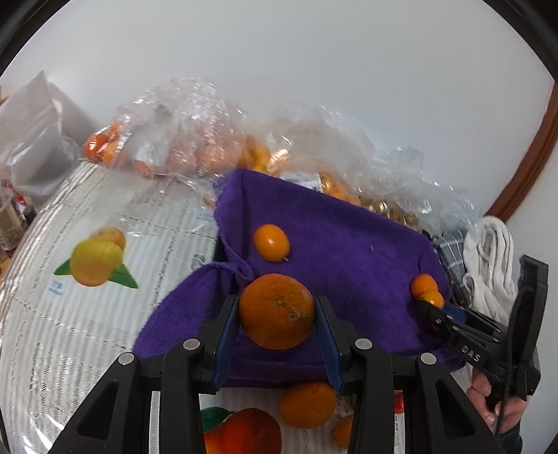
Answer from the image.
Operator: What's the depth of pixel (377, 87) in this frame? Round it. Say it as you would aloud.
Robot: twenty-nine centimetres
Operator: What's the depth of pixel (304, 314) in this frame? Round it. Say it as you would aloud.
Robot: ten centimetres
Operator: What's the depth of pixel (294, 393) in this frame? Round it. Say it as you would aloud.
Robot: eleven centimetres
